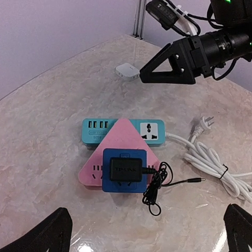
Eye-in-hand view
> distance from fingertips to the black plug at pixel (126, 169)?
The fingertips are 98 millimetres from the black plug at pixel (126, 169).
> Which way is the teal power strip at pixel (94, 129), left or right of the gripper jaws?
Left!
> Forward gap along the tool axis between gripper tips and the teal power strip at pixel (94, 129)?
About 240 millimetres, forward only.
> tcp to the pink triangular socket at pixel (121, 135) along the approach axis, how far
That'd be 208 millimetres.
